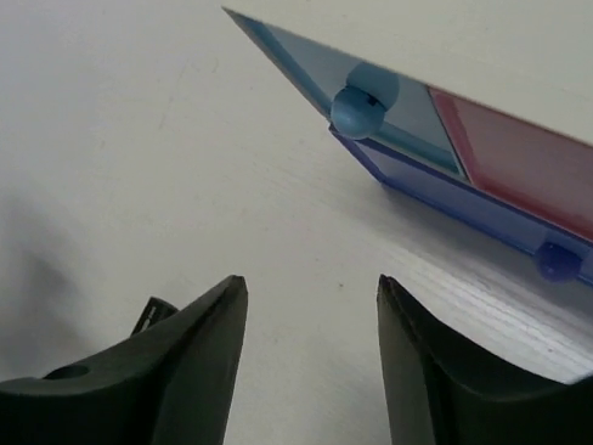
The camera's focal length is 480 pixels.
### Which one is closer to the lens, point column 383, row 38 or point column 520, row 78, in this image?
Point column 520, row 78.

### For this image, determine the depth of point column 334, row 359. No need to be exact.
11 inches.

### Say how far point column 334, row 359 is from point column 520, row 78. No need to be exact.
8 inches.

### Work out which of point column 231, row 325 and point column 241, row 174 is closer to the camera.
Point column 231, row 325.

### what depth is point column 316, row 114 at
No need to be exact.
13 inches.

### Please give distance of point column 241, row 174 from point column 284, row 129. No need to be exact.
2 inches.

